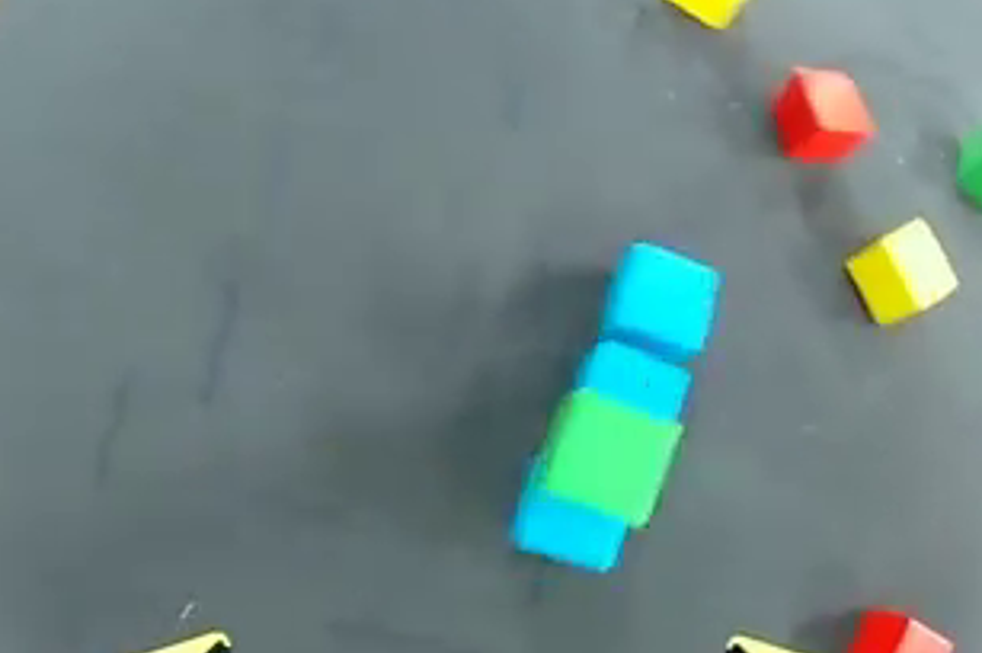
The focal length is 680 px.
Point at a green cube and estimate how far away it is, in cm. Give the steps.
Pixel: (612, 449)
Edges: (552, 434), (665, 480)
Span in the image = √((665 - 552)² + (480 - 434)²) = 122 px
Actual span ≈ 3.4 cm
Distance = focal length × actual span / span in the image = 680 × 3.4 / 122 = 19.0 cm
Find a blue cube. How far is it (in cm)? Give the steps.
Pixel: (660, 299)
Edges: (614, 285), (710, 321)
Span in the image = √((710 - 614)² + (321 - 285)²) = 103 px
Actual span ≈ 3.5 cm
Distance = focal length × actual span / span in the image = 680 × 3.5 / 103 = 23.1 cm
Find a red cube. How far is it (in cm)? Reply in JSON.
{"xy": [823, 116], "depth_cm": 23.3}
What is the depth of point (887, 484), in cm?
24.3
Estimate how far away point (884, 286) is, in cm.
23.8
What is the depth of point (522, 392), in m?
0.239
